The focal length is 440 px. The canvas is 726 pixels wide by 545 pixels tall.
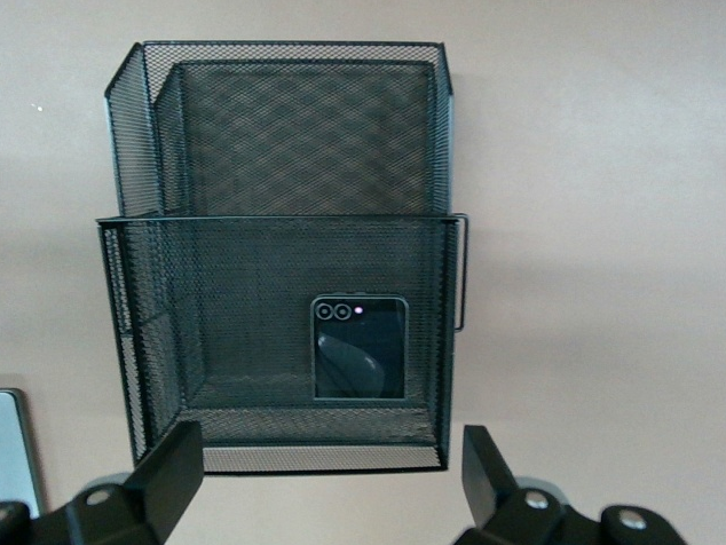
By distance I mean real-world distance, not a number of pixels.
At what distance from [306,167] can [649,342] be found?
0.417 m

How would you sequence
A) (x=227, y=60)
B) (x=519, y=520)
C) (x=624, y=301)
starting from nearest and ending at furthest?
(x=519, y=520) < (x=227, y=60) < (x=624, y=301)

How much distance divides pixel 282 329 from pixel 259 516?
24.5cm

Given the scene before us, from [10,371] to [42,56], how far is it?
332mm

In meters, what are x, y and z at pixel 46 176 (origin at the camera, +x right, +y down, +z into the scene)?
(-0.317, -0.096, 0.441)

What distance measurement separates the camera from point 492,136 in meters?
0.435

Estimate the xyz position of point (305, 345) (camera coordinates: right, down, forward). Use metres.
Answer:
(-0.062, 0.078, 0.476)

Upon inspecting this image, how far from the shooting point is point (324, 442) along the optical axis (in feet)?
1.218

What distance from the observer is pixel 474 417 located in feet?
1.646

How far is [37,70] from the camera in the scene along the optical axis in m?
0.420

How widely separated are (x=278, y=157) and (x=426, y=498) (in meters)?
0.425

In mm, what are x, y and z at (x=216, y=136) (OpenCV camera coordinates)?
(-143, -133, 433)

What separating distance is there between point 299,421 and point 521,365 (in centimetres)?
25.1

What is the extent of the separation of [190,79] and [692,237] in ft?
1.742

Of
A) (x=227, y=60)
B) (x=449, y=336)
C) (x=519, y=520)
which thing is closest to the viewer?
(x=519, y=520)

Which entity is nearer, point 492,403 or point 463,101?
point 463,101

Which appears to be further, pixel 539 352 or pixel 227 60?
pixel 539 352

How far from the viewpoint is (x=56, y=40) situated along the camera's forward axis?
0.415 metres

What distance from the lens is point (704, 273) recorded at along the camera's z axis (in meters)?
0.466

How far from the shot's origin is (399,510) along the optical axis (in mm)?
530

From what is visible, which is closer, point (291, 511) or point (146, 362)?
point (146, 362)

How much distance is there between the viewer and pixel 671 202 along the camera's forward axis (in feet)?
1.476

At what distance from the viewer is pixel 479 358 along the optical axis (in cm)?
48.6
